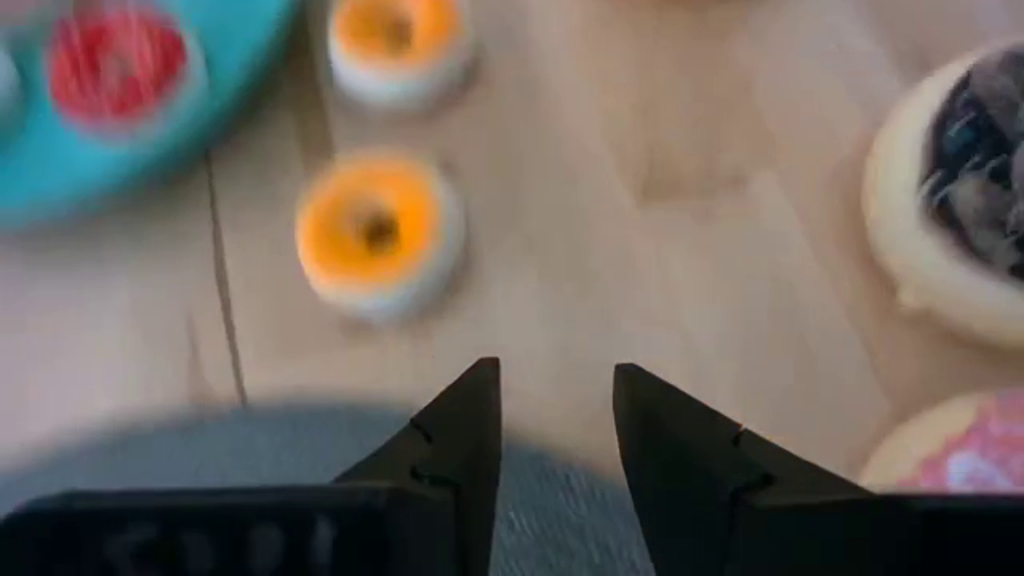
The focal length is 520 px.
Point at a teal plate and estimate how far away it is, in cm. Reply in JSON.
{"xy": [66, 168], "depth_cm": 18.2}
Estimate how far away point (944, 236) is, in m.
0.137
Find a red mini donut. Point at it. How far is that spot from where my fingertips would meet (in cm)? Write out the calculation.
Where the fingertips would meet: pixel (564, 384), depth ≈ 11.0 cm
Red mini donut: pixel (119, 48), depth ≈ 18.7 cm
Forward = object depth - fingertip depth = 18.7 - 11.0 = 7.7 cm
Right of the fingertips ≈ -15.5 cm
Down from the fingertips ≈ -10.8 cm
Straight-line distance = √(forward² + right² + down²) = √(7.7² + (-15.5)² + (-10.8)²) = 20.4 cm
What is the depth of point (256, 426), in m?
0.166
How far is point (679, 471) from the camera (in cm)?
7.4
